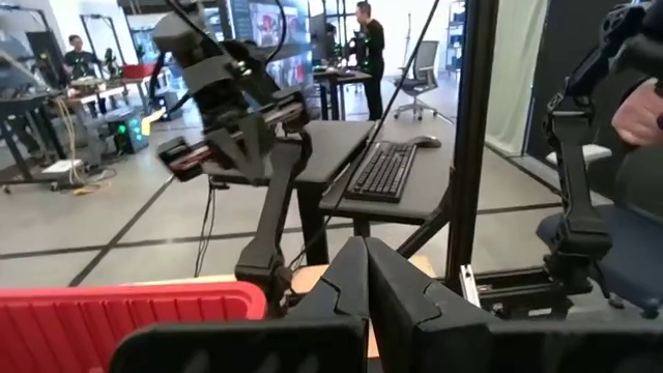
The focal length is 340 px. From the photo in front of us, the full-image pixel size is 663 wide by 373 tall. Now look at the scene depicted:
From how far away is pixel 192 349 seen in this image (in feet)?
0.117

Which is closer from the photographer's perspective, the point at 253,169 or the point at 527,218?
the point at 253,169

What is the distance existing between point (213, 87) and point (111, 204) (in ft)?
11.164

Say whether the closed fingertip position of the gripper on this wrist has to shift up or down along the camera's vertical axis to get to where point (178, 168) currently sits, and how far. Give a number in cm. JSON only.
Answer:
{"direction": "up", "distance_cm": 4.5}

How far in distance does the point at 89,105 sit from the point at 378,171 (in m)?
4.646

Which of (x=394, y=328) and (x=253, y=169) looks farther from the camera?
(x=253, y=169)

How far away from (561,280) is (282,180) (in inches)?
23.70

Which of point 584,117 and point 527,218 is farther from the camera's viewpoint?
point 527,218

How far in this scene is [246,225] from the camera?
266.9 cm

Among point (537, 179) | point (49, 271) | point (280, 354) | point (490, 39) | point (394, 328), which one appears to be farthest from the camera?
point (537, 179)

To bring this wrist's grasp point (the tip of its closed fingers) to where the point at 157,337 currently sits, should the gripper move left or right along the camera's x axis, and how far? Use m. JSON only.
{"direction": "left", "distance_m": 0.029}

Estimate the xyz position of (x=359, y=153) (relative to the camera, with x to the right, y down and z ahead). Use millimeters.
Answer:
(95, -133, 1240)

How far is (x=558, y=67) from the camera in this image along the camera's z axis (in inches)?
116.88

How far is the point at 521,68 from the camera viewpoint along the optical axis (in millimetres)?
3376

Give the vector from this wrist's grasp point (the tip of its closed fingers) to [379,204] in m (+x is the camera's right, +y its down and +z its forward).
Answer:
(0.115, 0.021, 0.811)

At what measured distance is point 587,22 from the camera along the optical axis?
2.649 metres

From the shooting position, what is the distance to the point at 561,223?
0.648 meters

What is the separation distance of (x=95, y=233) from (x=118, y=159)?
201.4 cm

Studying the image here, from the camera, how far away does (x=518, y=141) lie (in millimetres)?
3612

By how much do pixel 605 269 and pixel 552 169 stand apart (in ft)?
8.086

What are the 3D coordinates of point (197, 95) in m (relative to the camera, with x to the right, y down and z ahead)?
(-0.155, -0.107, 0.378)

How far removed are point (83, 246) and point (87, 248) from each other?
0.161 ft

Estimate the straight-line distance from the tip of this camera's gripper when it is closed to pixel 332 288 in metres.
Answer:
0.041

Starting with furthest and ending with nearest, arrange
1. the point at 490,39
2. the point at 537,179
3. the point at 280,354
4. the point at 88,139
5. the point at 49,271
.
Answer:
the point at 88,139 → the point at 537,179 → the point at 49,271 → the point at 490,39 → the point at 280,354

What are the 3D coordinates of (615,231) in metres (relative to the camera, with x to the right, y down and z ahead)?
(1.152, 0.170, 1.355)

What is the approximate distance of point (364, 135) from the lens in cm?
128.4

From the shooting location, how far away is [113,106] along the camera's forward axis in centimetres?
472.3
